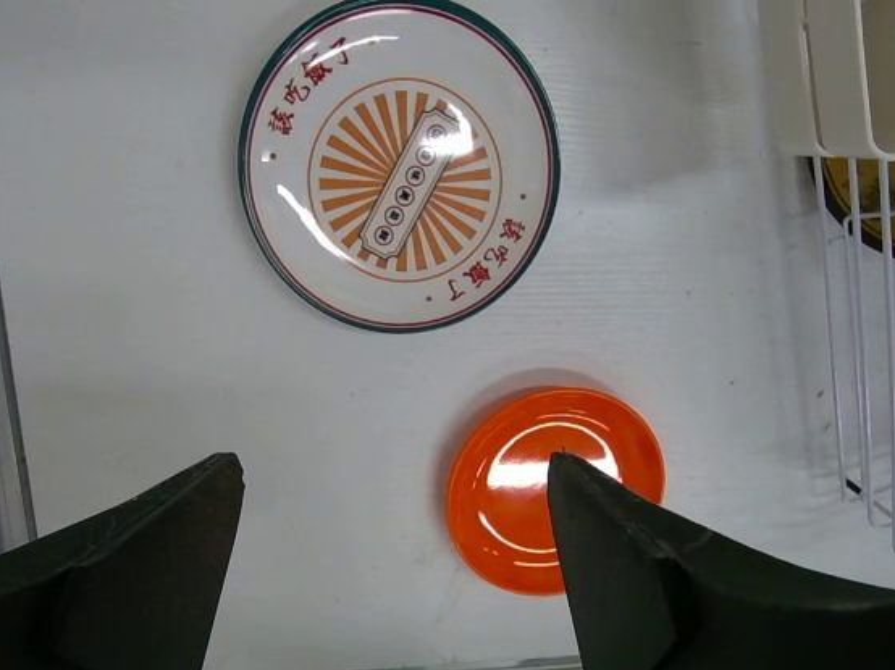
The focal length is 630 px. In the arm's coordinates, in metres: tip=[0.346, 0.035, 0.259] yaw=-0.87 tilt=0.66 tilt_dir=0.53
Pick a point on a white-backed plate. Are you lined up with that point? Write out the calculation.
White-backed plate: at (401, 170)
Where the gripper would land if lowered vertically: (353, 328)
Error right in the picture ≈ 0.029 m
Error up in the picture ≈ 0.090 m
Picture right, in the arm's axes = (cos(yaw), sin(yaw)) = (cos(-0.87), sin(-0.87)) = (0.645, -0.764)
Picture up, in the arm's axes = (-sin(yaw), cos(yaw)) = (0.764, 0.645)
Move = error right · picture right + error up · picture up = 0.029 · (0.645, -0.764) + 0.090 · (0.764, 0.645) = (0.087, 0.036) m
Goal = tip + move = (0.346, 0.035) + (0.087, 0.036) = (0.433, 0.071) m
Length of the move = √(0.087² + 0.036²) = 0.094 m
Lined up (within 0.02 m)? 0.094 ≥ 0.02, so no
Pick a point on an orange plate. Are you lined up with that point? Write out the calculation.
Orange plate: at (498, 517)
Where the gripper would land if lowered vertically: (353, 328)
Error right in the picture ≈ 0.094 m
Error up in the picture ≈ -0.130 m
Picture right, in the arm's axes = (cos(yaw), sin(yaw)) = (cos(-0.87), sin(-0.87)) = (0.645, -0.764)
Picture up, in the arm's axes = (-sin(yaw), cos(yaw)) = (0.764, 0.645)
Move = error right · picture right + error up · picture up = 0.094 · (0.645, -0.764) + (-0.130) · (0.764, 0.645) = (-0.039, -0.156) m
Goal = tip + move = (0.346, 0.035) + (-0.039, -0.156) = (0.307, -0.121) m
Length of the move = √((-0.039)² + (-0.156)²) = 0.161 m
Lined up (within 0.02 m)? 0.161 ≥ 0.02, so no
